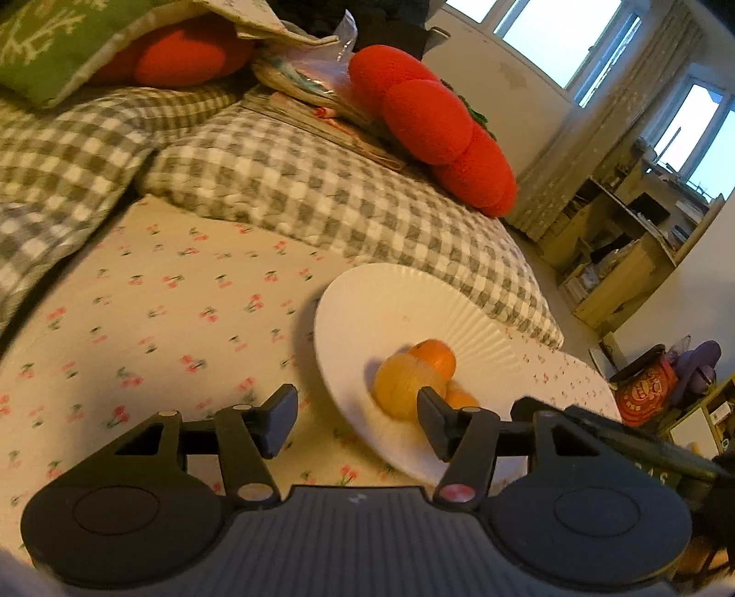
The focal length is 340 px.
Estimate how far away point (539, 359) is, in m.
0.431
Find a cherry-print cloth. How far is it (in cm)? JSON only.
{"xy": [187, 313], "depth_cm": 23.4}
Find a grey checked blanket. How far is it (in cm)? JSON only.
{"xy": [248, 166], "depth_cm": 29.8}
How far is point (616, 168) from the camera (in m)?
1.851
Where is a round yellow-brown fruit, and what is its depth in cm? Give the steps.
Location: (402, 374)
Edge pixels: (381, 409), (429, 365)
Apparent size = √((429 − 381)² + (409 − 365)²) = 65 px
Real size ≈ 4.4 cm
Distance from the camera = focal length × real size ÷ apparent size = 340 × 4.4 ÷ 65 = 23.0 cm
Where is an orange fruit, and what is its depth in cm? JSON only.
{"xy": [458, 397], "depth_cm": 23.6}
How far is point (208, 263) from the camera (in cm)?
27.0
